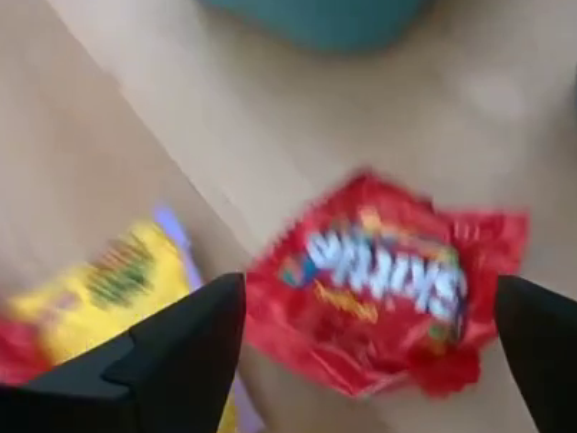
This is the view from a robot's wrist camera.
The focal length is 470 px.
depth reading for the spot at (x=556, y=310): 8.1 cm
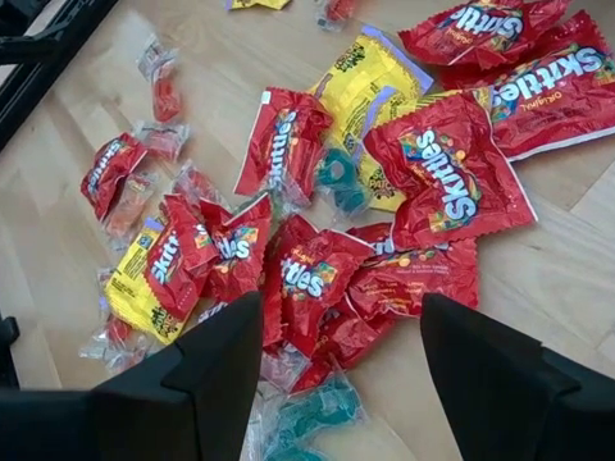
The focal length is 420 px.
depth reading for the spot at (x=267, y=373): 22.5 cm
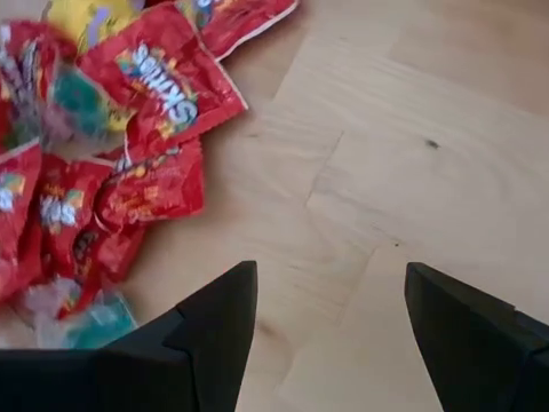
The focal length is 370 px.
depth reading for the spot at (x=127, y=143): 21.5 cm
